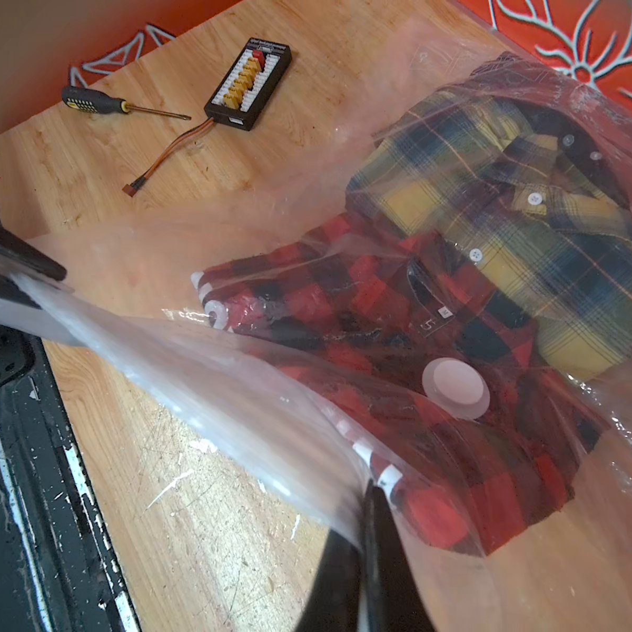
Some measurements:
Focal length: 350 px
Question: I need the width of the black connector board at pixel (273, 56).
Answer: 7.3 centimeters

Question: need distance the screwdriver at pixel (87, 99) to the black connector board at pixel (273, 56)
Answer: 27.8 centimeters

